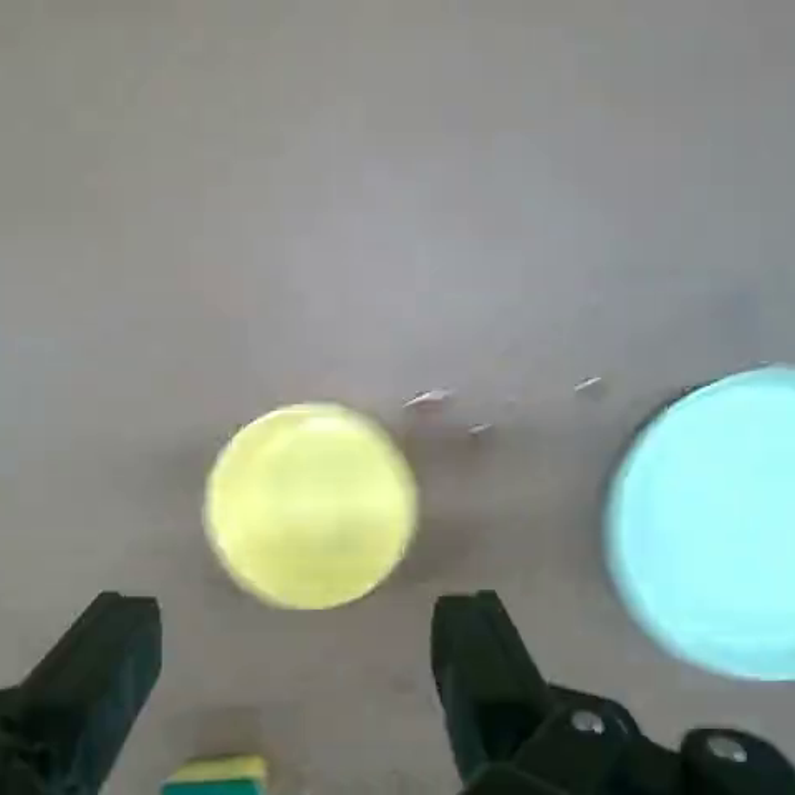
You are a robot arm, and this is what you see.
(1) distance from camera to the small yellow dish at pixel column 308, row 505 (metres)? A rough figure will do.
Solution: ~0.41 m.
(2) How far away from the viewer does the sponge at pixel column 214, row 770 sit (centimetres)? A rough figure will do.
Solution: ~42 cm.
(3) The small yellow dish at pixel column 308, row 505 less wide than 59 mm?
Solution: No.
